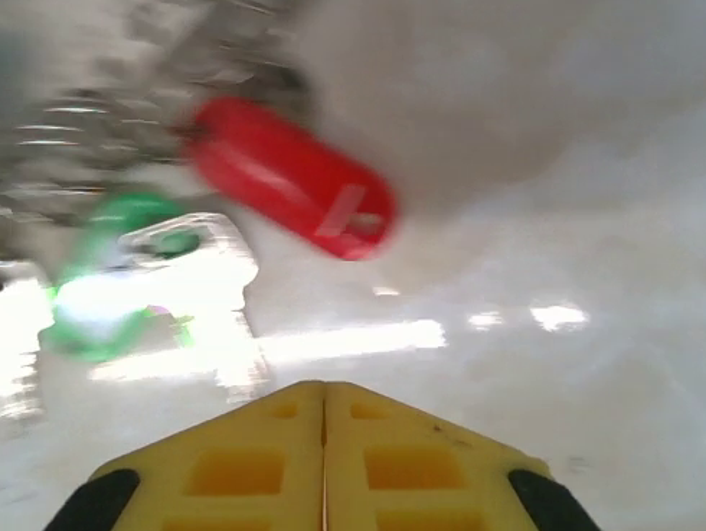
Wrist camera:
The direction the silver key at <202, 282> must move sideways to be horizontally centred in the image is right.
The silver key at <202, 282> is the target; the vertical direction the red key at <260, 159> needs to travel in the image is down.
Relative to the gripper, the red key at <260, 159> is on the left.
